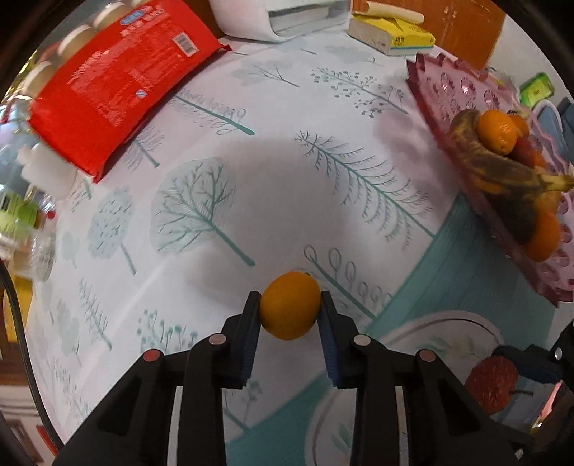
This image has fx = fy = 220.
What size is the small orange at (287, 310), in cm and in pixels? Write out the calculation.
Real span ≈ 3.5 cm
Endpoints: (276, 337), (303, 272)
Apparent span = √((303 − 276)² + (337 − 272)²) = 70 px
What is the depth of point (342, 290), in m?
0.143
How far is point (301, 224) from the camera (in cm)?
15.9
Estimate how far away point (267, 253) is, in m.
0.156
